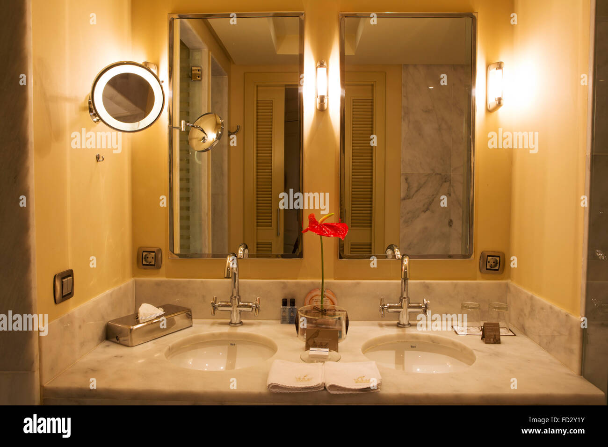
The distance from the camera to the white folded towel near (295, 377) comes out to 4.7 feet.
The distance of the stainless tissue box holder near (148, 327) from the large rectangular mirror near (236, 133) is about 2.4 feet.
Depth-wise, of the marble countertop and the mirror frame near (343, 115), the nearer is the marble countertop.
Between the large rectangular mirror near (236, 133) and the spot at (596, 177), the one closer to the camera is the spot at (596, 177).
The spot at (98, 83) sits 5.2 feet from the camera.
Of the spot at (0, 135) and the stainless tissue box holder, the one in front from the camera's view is the spot at (0, 135).
